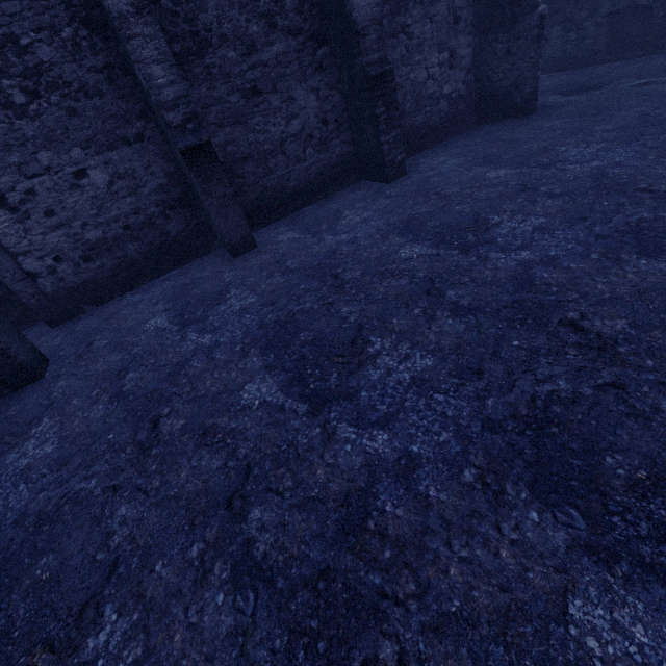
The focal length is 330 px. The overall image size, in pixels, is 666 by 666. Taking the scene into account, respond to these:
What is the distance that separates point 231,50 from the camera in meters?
6.73

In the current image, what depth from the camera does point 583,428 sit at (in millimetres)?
2553

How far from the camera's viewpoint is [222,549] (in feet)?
8.56

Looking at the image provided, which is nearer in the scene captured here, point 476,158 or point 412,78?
point 476,158

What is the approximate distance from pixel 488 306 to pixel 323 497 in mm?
2791

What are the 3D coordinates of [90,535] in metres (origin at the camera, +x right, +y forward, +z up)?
(-2.22, 3.04, -1.85)

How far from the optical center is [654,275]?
11.7 ft

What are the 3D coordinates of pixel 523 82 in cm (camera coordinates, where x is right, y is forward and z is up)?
(534, 932, 700)

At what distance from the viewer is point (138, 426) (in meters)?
4.01

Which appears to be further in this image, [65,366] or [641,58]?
[641,58]

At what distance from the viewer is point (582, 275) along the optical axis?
387 cm

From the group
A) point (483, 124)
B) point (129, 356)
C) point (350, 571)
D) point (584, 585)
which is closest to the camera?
point (584, 585)

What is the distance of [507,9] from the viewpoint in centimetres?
855

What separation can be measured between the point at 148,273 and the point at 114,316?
141 centimetres

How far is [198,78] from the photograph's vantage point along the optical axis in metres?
6.66

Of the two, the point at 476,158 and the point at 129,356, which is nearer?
the point at 129,356

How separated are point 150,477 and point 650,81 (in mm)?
14271

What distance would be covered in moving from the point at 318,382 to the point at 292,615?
2.02 metres

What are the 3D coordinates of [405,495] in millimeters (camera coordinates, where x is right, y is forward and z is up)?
(551, 2537, -1241)

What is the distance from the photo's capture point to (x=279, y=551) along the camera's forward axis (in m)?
2.49

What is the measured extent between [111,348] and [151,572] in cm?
429

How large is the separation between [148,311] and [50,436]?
2.82 m

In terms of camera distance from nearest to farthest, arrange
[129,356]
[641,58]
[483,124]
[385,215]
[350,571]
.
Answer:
1. [350,571]
2. [129,356]
3. [385,215]
4. [483,124]
5. [641,58]
